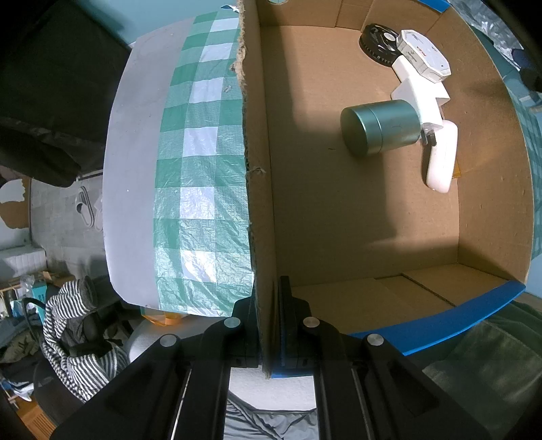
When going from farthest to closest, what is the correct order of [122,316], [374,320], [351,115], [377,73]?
[122,316] > [377,73] > [351,115] > [374,320]

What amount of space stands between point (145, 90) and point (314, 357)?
28.1cm

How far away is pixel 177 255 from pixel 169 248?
0.033ft

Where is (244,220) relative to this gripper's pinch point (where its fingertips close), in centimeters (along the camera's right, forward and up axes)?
(-2.1, 4.4, 4.1)

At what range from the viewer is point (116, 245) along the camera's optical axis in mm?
185

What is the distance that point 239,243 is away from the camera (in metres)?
0.177

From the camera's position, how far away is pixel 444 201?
0.162m

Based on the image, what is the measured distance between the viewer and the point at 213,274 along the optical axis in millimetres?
180

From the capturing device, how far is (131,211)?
7.11 inches

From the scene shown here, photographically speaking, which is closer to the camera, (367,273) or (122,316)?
(367,273)

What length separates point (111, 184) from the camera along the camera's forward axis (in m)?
0.180

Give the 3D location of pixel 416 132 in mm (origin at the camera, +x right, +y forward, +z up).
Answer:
(121, 126, 78)

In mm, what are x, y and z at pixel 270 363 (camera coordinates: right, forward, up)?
(0, 74, -57)

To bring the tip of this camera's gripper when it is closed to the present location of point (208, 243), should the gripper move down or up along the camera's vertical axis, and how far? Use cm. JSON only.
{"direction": "up", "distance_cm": 2.1}

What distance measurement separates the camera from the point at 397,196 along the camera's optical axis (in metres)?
0.165

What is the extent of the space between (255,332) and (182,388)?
1.51 inches

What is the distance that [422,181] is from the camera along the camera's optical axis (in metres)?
0.162

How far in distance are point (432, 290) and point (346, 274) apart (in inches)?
3.13

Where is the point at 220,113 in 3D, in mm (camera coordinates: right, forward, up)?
(-46, 168, 106)

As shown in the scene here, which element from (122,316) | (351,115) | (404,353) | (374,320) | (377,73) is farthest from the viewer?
(122,316)

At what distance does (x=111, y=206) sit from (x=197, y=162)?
11.7cm

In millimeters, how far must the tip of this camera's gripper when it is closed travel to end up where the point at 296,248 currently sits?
52

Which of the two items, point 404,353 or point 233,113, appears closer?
point 404,353

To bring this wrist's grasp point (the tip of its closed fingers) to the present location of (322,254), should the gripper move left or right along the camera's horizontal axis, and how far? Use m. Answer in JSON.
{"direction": "right", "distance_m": 0.046}

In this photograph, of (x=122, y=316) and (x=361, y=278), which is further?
(x=122, y=316)

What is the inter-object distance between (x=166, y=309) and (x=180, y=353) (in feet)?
0.494

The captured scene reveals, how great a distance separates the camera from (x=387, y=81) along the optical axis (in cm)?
15.4
